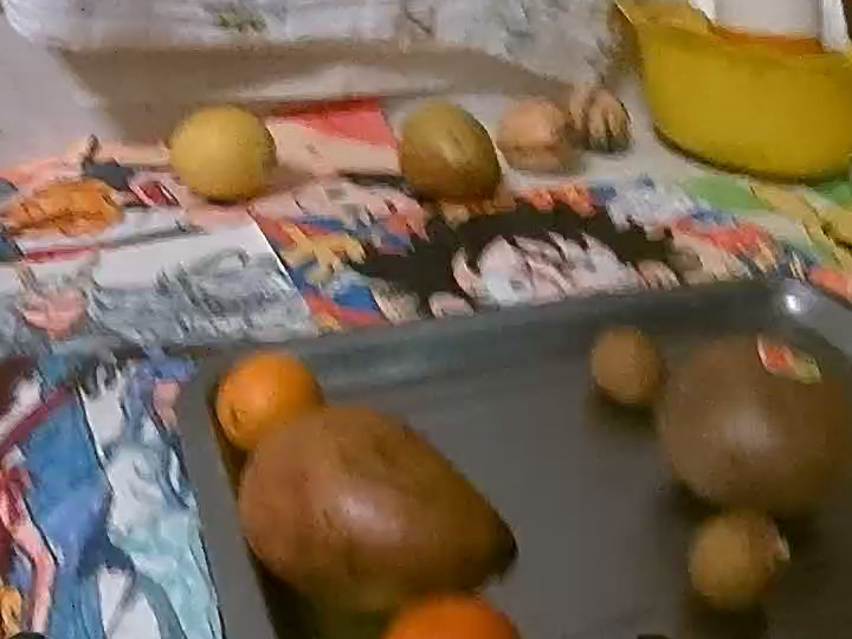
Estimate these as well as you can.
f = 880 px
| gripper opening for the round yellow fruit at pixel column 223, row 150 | 6.2 cm |
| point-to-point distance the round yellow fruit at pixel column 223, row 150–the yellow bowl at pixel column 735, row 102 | 33.5 cm |
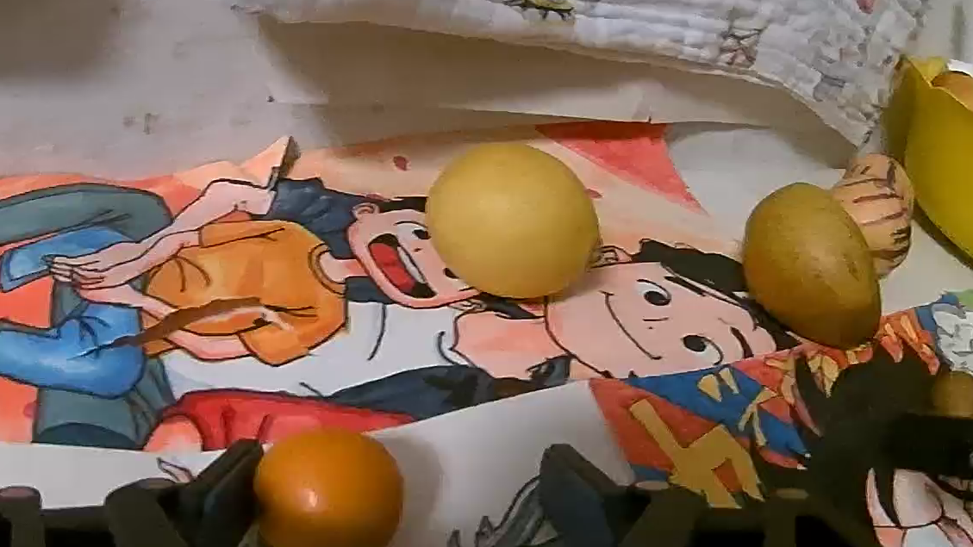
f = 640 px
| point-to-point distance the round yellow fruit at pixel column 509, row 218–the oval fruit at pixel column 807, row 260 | 12.1 cm |
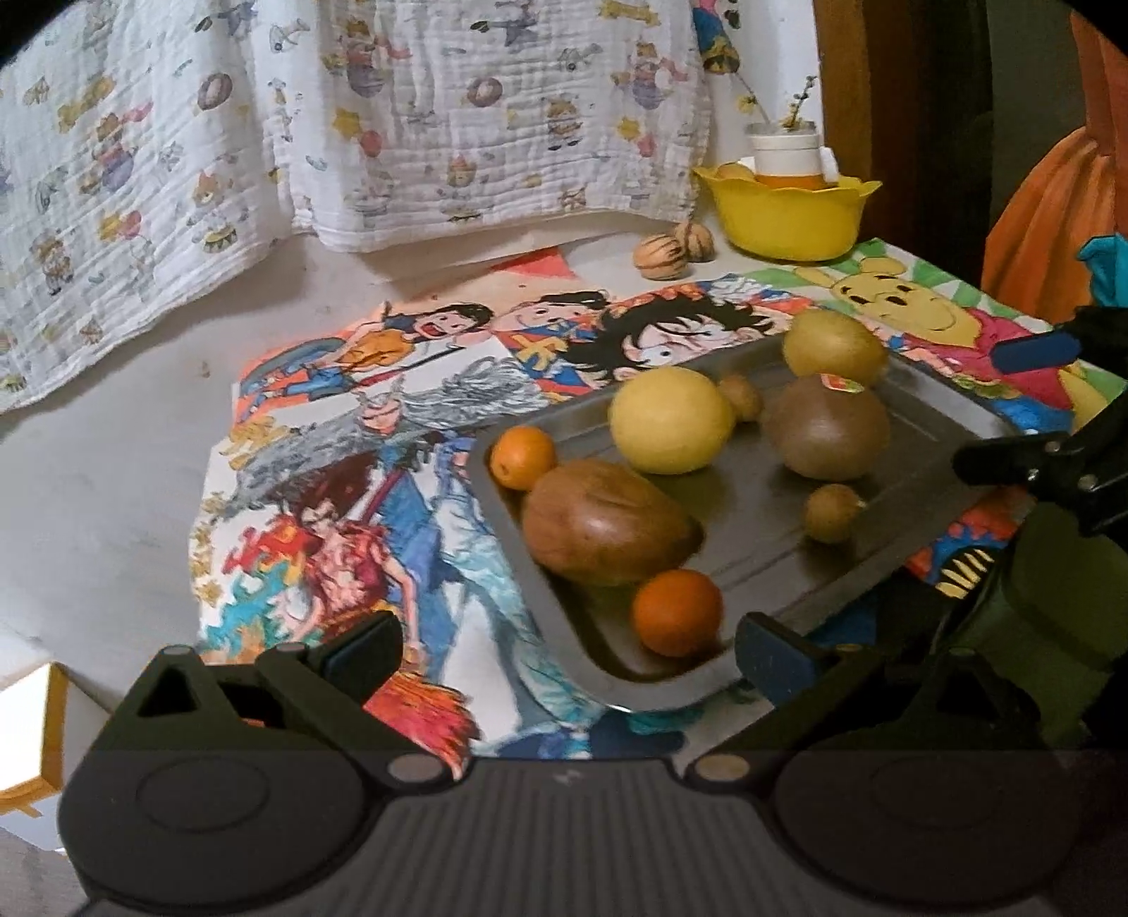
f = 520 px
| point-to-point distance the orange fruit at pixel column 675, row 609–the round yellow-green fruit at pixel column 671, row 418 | 10.4 cm |
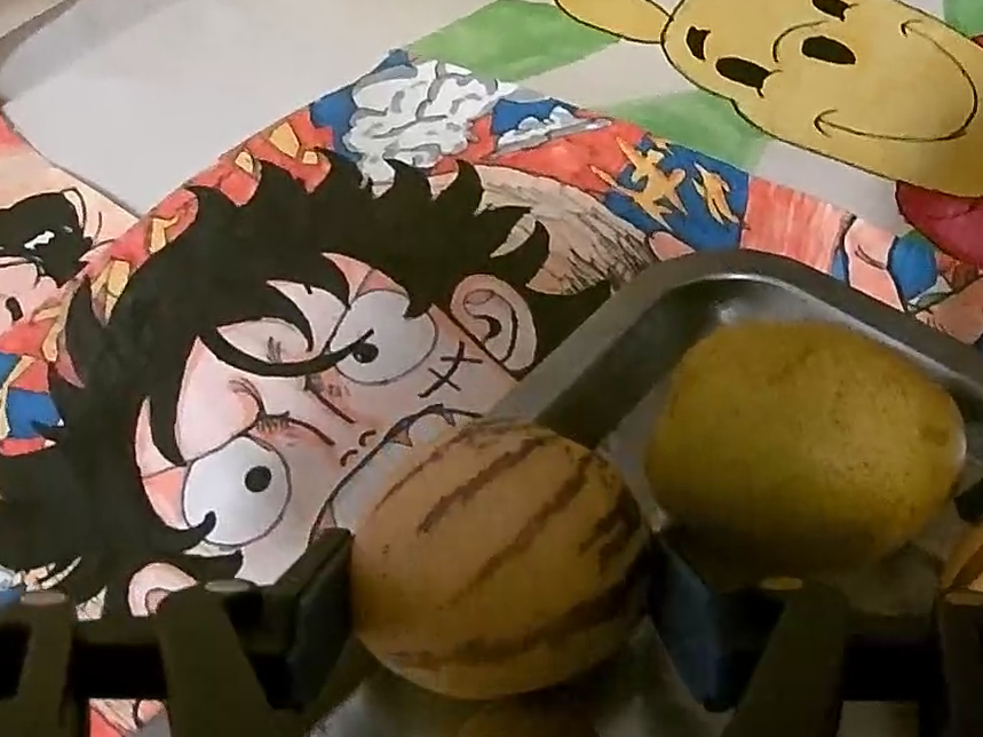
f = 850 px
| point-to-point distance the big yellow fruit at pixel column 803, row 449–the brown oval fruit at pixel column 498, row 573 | 5.9 cm |
